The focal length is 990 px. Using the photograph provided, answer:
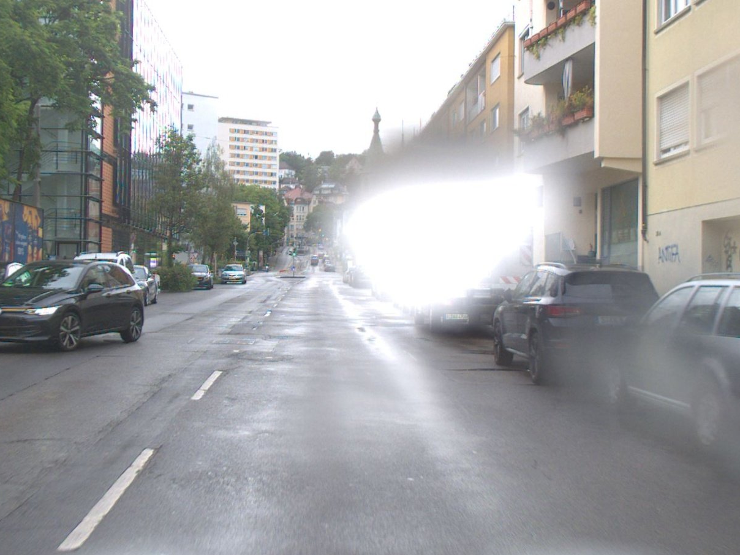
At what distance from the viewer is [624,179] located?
29.7m

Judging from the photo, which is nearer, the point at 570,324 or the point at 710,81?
the point at 570,324

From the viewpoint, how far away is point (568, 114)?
29.3 metres

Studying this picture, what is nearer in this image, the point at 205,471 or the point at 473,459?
the point at 205,471

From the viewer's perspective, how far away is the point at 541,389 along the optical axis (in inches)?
495

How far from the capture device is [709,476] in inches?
296

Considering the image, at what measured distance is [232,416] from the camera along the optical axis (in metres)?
10.1

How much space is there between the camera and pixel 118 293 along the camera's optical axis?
58.3 ft

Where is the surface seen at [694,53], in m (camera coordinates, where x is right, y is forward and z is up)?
(6.78, 20.86, 4.46)

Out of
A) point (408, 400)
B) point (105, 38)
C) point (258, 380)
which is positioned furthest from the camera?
point (105, 38)

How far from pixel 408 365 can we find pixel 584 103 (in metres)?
15.4

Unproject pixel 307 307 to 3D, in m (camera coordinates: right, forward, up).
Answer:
(-2.04, 32.48, -0.94)

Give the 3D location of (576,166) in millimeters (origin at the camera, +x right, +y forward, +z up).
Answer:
(6810, 32933, 3487)

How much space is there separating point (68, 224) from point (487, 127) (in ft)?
86.3

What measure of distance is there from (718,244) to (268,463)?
14.5 metres

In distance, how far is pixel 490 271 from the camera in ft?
71.1

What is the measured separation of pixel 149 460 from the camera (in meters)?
7.76

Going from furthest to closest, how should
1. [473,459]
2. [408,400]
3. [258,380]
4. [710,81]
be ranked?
[710,81], [258,380], [408,400], [473,459]

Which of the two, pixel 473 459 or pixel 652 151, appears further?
pixel 652 151

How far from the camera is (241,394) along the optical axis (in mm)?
11564

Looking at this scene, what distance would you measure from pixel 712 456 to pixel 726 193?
1215 cm

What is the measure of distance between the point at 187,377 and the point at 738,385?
24.5 feet

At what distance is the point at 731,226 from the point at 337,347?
8399 mm
